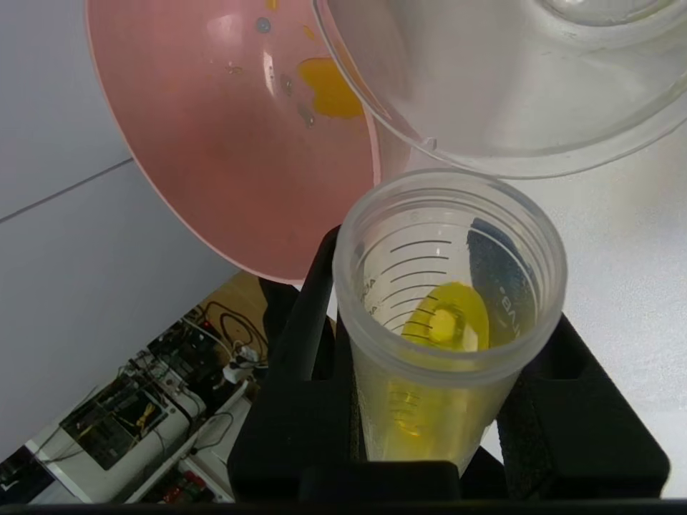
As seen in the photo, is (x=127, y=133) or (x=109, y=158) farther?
(x=109, y=158)

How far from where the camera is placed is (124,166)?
385mm

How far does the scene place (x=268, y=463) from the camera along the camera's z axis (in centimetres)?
6.7

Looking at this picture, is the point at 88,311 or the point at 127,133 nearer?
the point at 127,133

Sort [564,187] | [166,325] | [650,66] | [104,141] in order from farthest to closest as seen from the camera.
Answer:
[166,325]
[104,141]
[564,187]
[650,66]

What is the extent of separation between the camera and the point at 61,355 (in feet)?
1.71

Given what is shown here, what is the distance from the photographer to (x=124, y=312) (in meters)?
0.57

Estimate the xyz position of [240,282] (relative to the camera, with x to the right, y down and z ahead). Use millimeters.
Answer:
(-448, 108, 2065)

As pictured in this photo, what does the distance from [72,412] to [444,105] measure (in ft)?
8.90

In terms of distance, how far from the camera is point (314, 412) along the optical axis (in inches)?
2.89

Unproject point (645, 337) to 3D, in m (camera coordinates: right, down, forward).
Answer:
(0.145, 0.038, 0.210)

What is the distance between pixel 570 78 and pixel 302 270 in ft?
0.45

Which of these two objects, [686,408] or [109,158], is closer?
[686,408]

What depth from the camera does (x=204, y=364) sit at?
2.59m

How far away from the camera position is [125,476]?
7.548ft

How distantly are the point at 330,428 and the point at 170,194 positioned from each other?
197 mm

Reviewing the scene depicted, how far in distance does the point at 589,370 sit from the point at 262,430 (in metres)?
0.06

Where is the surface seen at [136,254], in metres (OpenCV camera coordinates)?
(-0.216, -0.003, 0.500)

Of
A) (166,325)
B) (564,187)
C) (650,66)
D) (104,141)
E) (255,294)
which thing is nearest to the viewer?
(650,66)

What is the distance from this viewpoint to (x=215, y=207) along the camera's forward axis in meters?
0.24

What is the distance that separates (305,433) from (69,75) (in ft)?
0.98

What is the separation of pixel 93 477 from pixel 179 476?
1.263ft

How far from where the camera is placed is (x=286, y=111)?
0.25m
